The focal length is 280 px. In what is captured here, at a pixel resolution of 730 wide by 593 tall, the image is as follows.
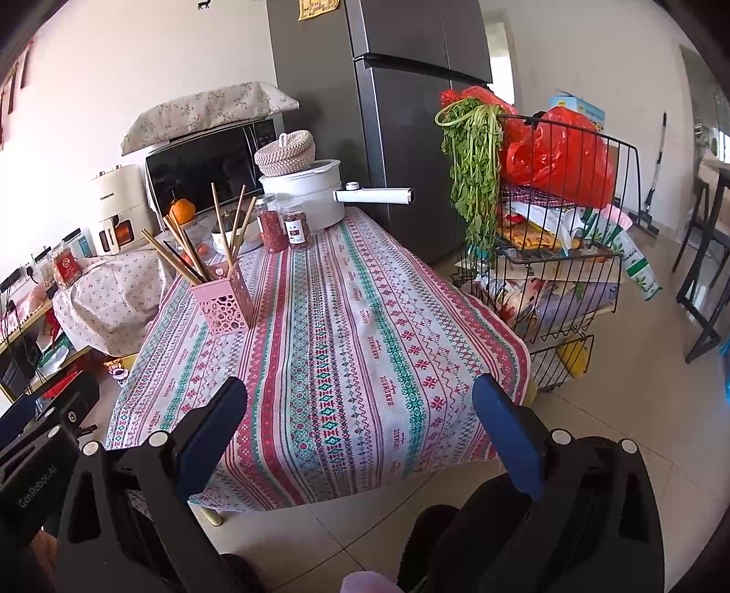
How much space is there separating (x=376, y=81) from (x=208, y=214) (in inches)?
25.80

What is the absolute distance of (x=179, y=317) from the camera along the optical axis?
501mm

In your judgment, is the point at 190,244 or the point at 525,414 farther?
the point at 190,244

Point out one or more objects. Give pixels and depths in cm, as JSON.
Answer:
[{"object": "long handle", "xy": [374, 195], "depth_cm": 67.6}]

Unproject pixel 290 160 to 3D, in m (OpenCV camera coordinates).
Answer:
(-0.175, -0.355, 0.629)

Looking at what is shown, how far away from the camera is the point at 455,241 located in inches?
46.05

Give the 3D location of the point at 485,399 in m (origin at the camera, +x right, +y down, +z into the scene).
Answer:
(0.050, 0.040, 0.100)

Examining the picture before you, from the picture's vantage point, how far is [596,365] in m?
0.59

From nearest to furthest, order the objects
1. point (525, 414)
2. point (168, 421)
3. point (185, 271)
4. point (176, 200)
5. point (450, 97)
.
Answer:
point (525, 414), point (168, 421), point (185, 271), point (450, 97), point (176, 200)

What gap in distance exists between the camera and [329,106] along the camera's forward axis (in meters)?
0.80

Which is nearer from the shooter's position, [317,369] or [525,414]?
[525,414]

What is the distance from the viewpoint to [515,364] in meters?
0.30

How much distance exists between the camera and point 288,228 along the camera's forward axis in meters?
0.64

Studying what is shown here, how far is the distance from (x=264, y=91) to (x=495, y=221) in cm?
83.9

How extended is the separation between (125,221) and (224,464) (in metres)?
0.85

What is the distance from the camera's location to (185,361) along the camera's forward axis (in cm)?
38.4

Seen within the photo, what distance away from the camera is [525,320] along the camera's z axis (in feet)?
1.33

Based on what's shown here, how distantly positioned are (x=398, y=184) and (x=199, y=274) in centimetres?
65.7
